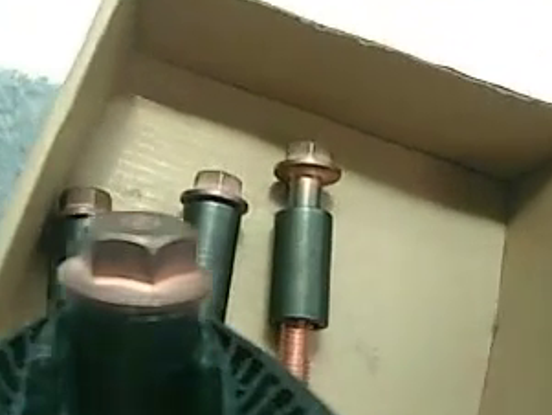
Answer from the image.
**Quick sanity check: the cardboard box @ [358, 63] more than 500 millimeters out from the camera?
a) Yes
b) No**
b) No

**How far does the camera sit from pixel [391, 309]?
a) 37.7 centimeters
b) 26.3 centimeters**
b) 26.3 centimeters

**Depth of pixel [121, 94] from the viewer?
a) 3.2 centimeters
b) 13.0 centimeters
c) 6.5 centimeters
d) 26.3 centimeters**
d) 26.3 centimeters

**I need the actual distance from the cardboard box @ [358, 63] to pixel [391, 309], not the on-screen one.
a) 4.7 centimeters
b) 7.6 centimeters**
b) 7.6 centimeters

